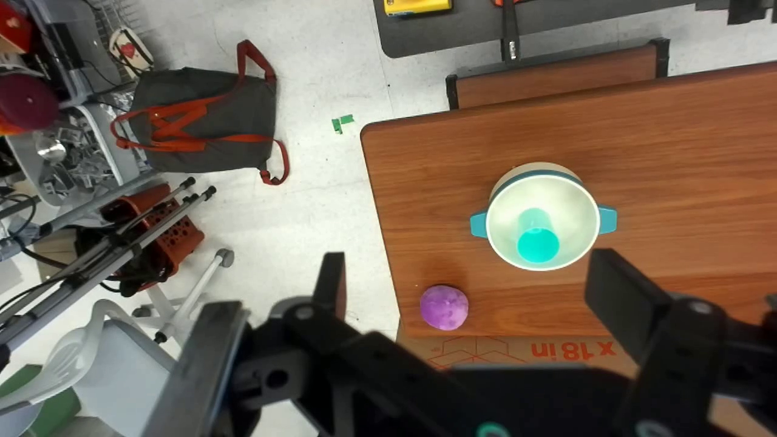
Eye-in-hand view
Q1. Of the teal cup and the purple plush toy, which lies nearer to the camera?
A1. the teal cup

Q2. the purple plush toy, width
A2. 6.8 cm

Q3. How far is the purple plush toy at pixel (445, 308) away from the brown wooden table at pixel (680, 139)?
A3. 34.8 cm

